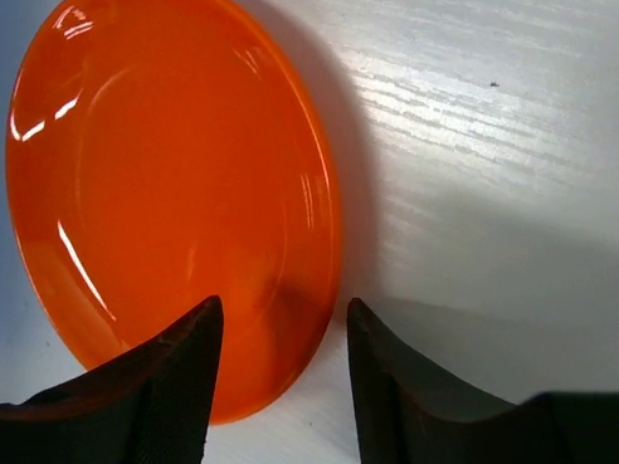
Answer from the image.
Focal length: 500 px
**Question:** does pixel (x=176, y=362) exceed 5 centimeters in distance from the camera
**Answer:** Yep

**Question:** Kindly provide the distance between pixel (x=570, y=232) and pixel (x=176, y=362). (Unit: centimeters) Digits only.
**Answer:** 9.4

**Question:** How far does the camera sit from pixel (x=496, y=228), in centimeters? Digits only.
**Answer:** 12.5

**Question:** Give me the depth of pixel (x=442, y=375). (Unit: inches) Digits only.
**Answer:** 3.4

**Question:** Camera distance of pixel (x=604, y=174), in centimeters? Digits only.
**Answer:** 11.2

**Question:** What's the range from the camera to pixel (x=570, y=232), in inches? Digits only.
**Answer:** 4.6

